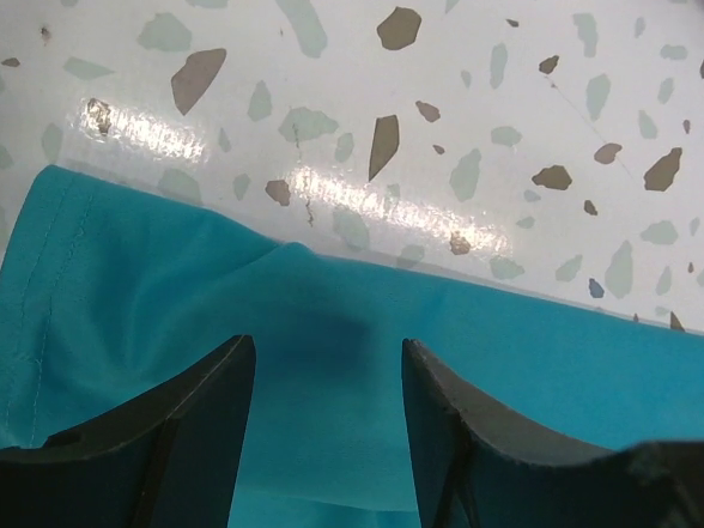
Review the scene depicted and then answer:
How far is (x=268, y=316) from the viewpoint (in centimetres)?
16.9

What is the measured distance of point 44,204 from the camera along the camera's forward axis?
15.5 centimetres

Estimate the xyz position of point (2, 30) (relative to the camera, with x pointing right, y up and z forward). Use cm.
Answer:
(-11.6, 7.8, 15.5)

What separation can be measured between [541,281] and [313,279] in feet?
0.351

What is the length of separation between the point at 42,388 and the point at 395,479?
131mm

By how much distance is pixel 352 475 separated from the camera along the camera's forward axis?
0.176 m

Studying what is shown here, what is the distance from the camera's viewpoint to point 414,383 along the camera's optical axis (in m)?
0.117

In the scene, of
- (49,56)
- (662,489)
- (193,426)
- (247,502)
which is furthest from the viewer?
(247,502)

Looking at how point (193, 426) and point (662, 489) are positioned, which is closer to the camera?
point (662, 489)

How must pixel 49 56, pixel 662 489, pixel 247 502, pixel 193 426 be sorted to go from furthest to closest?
1. pixel 247 502
2. pixel 49 56
3. pixel 193 426
4. pixel 662 489

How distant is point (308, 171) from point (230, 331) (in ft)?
0.220

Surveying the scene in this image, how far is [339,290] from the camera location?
0.568 ft

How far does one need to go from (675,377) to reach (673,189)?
90 mm

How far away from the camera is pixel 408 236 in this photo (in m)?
0.193

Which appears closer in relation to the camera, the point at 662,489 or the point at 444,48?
the point at 662,489

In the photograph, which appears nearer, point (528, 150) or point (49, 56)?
point (49, 56)

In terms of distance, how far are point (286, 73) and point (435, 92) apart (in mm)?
59

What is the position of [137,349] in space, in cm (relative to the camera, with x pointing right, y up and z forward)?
(-7.5, -3.0, 16.2)

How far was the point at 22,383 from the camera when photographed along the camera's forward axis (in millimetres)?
154

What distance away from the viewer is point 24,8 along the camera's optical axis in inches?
6.12

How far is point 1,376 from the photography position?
15.2 centimetres

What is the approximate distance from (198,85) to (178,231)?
54mm

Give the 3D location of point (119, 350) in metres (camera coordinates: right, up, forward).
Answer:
(-0.081, -0.030, 0.161)
